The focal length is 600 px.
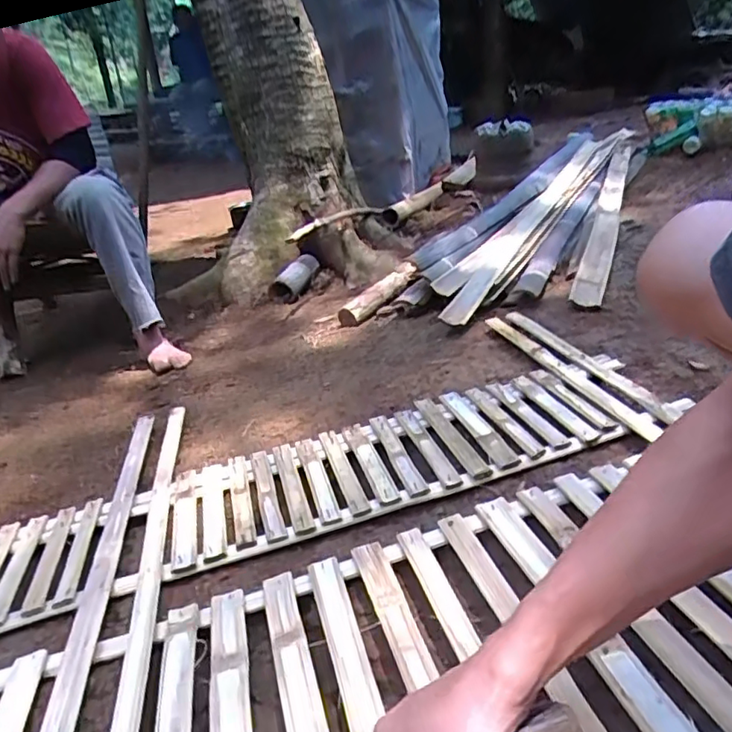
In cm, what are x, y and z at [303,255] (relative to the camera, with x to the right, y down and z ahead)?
(-20.9, -37.2, 200.2)

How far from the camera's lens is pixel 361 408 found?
104.9cm

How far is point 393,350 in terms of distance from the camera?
48.11 inches

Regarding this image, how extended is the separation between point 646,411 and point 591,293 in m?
0.469

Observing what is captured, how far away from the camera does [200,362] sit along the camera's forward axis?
1.430 m

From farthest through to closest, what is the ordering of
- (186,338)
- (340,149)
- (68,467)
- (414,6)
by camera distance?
(414,6), (340,149), (186,338), (68,467)

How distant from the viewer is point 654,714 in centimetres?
43.8

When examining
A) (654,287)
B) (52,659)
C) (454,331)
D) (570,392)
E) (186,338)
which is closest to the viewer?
(654,287)

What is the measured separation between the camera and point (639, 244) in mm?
1537

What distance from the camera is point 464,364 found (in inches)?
43.54

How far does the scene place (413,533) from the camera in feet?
2.215

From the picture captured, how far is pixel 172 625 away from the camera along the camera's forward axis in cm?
61.8

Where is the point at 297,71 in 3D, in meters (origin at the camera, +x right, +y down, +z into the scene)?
(-0.204, -0.868, 1.758)

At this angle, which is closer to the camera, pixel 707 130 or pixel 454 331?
pixel 454 331

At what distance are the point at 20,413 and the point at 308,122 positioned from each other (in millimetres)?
1127

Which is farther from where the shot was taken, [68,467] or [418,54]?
[418,54]

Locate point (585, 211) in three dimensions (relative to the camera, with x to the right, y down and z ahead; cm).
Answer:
(63.6, -44.8, 172.4)

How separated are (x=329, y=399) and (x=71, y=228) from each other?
2.858ft

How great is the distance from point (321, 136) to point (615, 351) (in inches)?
48.25

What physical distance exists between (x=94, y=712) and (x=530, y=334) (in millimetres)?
868

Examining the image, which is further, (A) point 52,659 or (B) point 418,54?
(B) point 418,54

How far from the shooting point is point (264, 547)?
722mm

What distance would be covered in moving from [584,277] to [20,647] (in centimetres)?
118.7
